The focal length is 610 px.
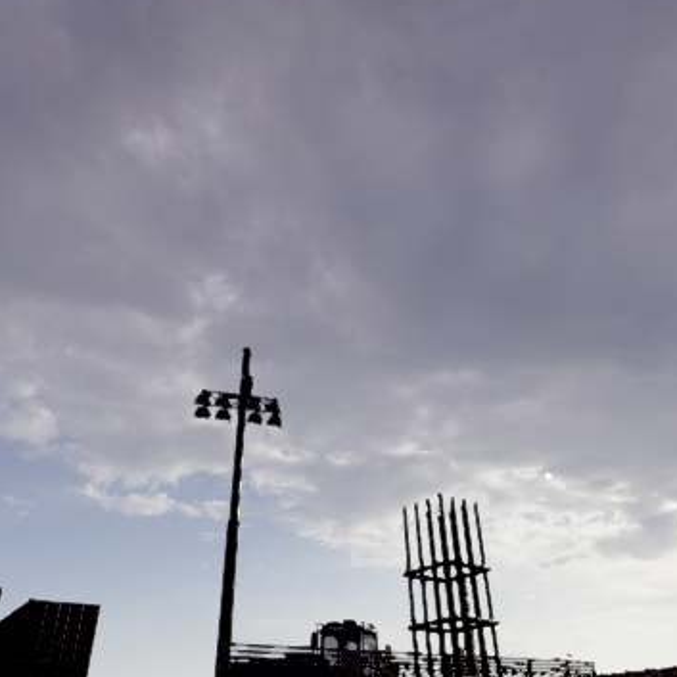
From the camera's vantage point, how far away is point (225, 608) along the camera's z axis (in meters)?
16.3

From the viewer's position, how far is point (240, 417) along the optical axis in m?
19.3

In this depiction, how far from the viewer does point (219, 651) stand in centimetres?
1513

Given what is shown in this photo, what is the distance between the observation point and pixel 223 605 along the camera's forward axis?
16.4 metres

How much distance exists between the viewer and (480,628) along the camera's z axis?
15.8 ft

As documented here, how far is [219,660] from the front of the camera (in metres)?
15.0

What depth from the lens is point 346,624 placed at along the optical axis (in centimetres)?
2369

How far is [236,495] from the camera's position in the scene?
1797 cm

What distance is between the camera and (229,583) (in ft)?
54.6
